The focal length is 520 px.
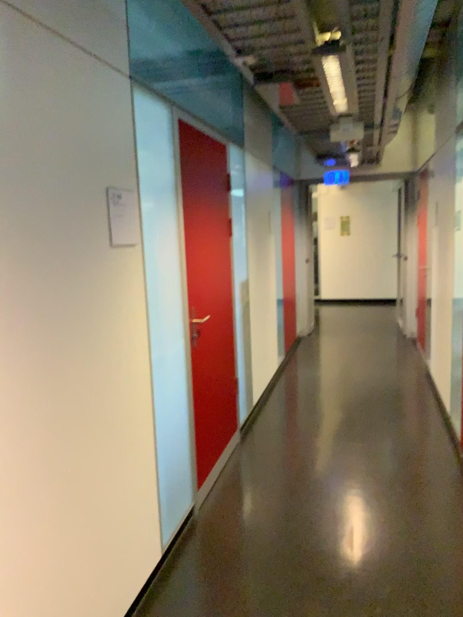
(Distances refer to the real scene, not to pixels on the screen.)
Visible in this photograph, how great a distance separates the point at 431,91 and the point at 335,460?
3268mm

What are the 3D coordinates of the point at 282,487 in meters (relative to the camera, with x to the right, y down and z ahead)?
(0.31, 1.10, 3.07)

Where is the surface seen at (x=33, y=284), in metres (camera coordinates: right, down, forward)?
(-0.55, -0.05, 1.46)

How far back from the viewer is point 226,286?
11.4 ft

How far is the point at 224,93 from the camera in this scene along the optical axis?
3.79m

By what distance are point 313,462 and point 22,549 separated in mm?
2278

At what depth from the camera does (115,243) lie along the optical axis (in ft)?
6.38

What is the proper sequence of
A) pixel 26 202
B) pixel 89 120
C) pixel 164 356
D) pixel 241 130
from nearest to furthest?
pixel 26 202, pixel 89 120, pixel 164 356, pixel 241 130

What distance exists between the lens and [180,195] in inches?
104

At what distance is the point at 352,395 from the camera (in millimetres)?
4680

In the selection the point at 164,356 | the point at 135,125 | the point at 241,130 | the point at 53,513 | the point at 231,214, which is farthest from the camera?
the point at 241,130

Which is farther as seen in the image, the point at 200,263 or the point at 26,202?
the point at 200,263

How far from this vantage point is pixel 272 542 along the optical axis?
8.28ft

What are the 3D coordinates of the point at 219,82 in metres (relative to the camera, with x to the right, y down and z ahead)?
(-0.08, -1.64, 3.85)

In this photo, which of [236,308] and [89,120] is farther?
[236,308]

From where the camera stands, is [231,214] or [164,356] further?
[231,214]

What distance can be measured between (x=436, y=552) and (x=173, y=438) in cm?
135

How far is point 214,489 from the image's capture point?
308 centimetres

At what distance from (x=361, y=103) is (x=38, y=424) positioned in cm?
282

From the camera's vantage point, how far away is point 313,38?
86.7 inches

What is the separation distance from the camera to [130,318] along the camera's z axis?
2.07 m

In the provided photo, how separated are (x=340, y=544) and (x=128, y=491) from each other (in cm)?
111

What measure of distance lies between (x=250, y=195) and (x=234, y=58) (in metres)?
1.79
